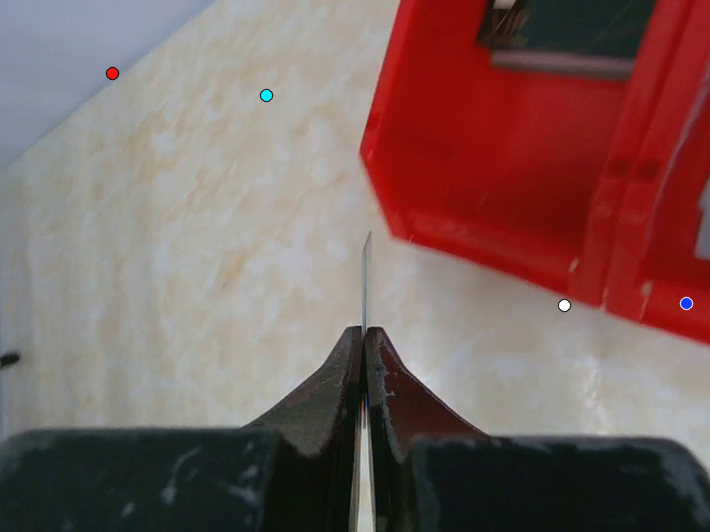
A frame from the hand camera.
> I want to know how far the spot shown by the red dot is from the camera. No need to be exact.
552 mm
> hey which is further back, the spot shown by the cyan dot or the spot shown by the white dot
The spot shown by the cyan dot
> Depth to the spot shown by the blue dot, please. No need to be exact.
176 mm
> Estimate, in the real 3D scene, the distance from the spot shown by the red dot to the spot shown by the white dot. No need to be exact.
544 mm
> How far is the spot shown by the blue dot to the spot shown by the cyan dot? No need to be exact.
336 mm
